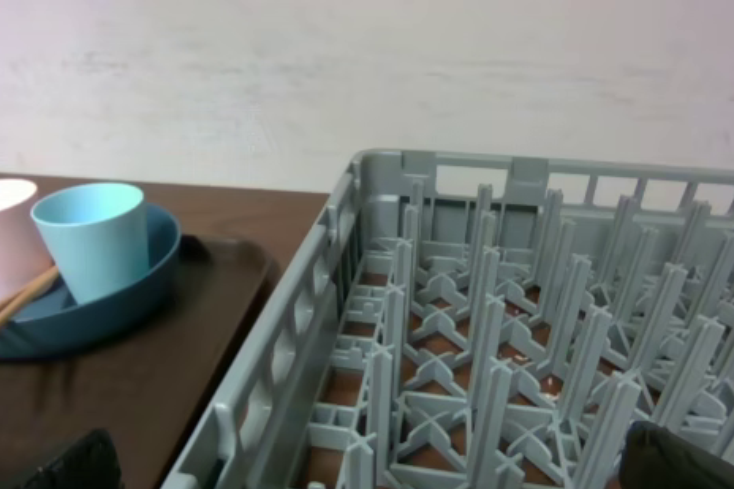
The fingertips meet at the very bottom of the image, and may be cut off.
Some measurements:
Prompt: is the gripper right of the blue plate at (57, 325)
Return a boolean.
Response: True

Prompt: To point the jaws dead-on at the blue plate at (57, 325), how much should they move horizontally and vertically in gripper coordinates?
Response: Left: 19.9 cm / down: 9.4 cm.

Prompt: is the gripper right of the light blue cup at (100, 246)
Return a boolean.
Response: True

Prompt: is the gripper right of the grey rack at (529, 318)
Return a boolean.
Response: False

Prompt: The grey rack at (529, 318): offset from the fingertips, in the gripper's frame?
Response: Right: 13.0 cm / down: 11.8 cm / forward: 27.7 cm.

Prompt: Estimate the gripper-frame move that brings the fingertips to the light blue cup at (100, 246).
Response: Left: 18.0 cm / down: 5.3 cm / forward: 26.0 cm.

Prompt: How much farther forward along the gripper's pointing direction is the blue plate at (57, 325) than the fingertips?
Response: 22.0 cm.

